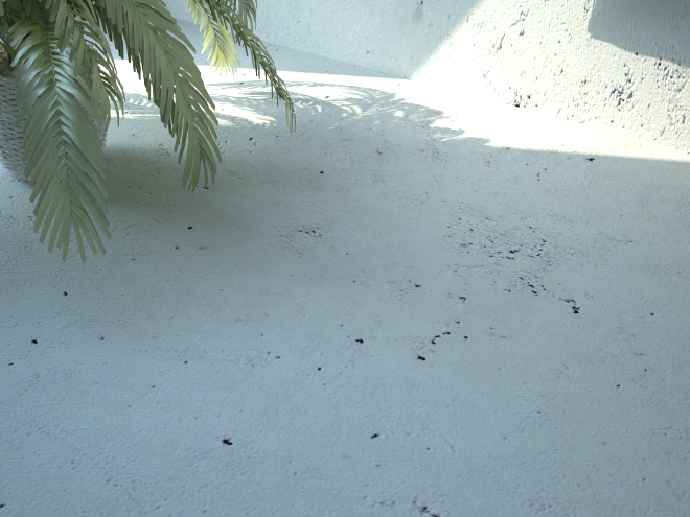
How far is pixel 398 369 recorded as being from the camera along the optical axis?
161 cm

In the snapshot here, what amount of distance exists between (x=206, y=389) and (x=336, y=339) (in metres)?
0.26

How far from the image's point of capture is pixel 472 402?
1537mm

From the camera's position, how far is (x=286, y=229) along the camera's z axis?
2.01 metres

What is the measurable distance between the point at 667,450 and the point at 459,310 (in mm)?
470

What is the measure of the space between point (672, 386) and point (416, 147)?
39.6 inches

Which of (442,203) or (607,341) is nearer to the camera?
(607,341)

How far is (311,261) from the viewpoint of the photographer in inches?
74.7

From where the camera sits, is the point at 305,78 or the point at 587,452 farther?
the point at 305,78

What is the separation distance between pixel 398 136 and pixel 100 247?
1003mm

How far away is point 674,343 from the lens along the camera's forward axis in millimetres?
1682

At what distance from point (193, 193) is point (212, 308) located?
1.52 ft

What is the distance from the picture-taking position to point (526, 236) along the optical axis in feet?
6.54

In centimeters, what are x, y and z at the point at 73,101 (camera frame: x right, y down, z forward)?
(-47, -27, 162)

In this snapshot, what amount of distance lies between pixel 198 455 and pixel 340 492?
23 centimetres

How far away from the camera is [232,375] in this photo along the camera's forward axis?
5.21 ft

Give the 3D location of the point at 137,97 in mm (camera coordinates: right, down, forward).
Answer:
(-582, -452, 2609)

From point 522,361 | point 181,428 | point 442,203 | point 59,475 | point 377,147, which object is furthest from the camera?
point 377,147

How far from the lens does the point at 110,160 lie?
228 cm

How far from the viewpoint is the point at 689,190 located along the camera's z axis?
2.19 metres

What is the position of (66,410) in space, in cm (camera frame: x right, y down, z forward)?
(-45, 25, 151)

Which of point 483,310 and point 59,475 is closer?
point 59,475

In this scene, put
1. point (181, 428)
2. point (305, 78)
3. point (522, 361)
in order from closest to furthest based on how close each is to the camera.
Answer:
point (181, 428) < point (522, 361) < point (305, 78)
